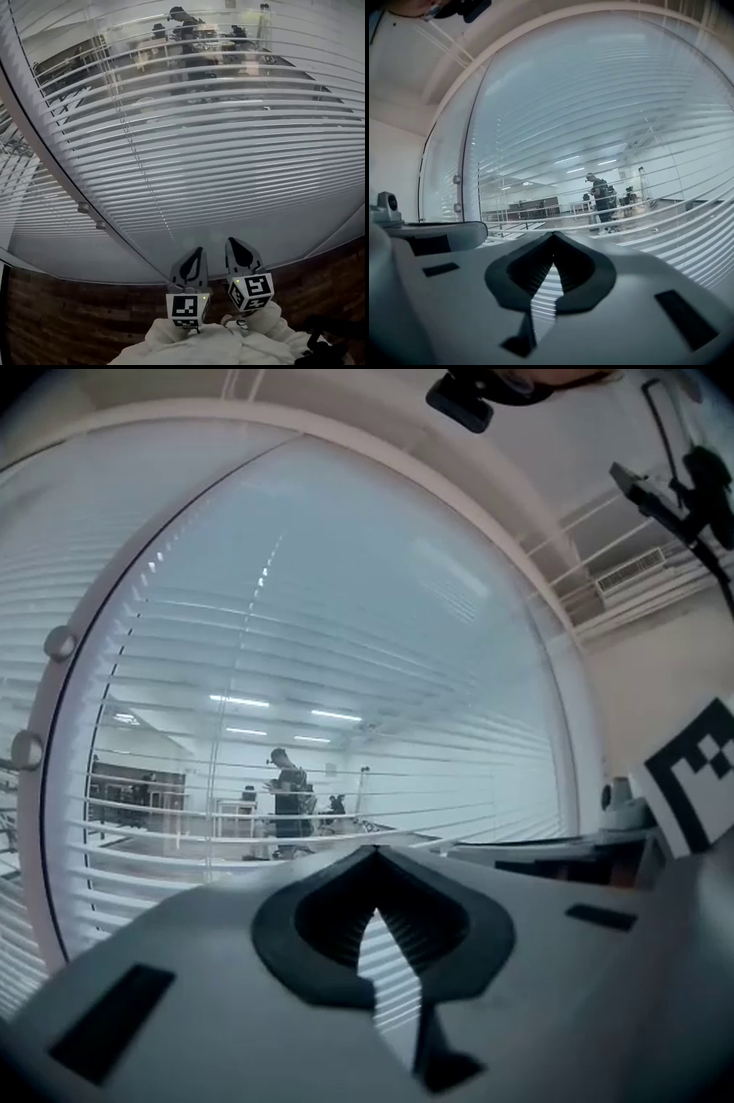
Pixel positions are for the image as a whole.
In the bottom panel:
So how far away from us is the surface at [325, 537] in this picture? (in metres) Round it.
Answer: 0.28 m
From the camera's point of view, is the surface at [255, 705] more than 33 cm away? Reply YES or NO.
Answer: NO
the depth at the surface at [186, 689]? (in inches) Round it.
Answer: 6 in
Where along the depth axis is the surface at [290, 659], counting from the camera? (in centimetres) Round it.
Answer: 21 cm
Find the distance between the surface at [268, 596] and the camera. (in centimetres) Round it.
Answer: 21 cm
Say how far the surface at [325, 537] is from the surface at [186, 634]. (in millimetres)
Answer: 277 mm
